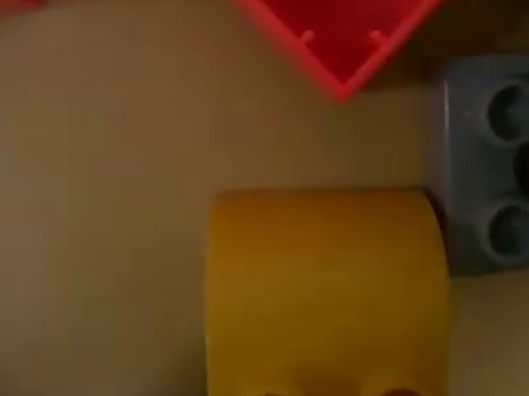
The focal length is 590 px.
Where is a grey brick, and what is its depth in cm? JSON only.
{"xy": [493, 163], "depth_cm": 8.3}
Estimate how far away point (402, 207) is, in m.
0.082
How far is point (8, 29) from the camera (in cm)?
8.2
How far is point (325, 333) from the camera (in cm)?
7.4
